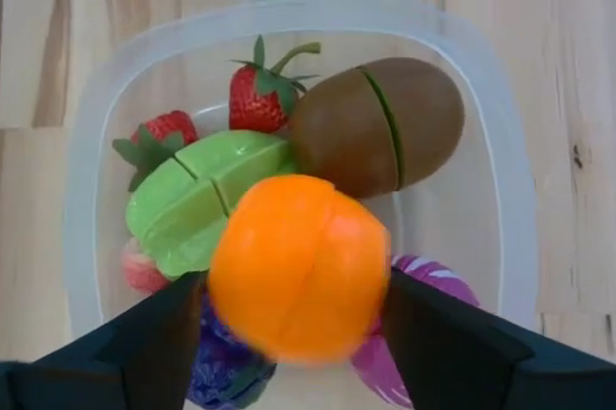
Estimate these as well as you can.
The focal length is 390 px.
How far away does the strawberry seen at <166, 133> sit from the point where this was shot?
About 16.7cm

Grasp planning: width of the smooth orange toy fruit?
About 4.3cm

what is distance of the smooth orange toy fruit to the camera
About 8.9cm

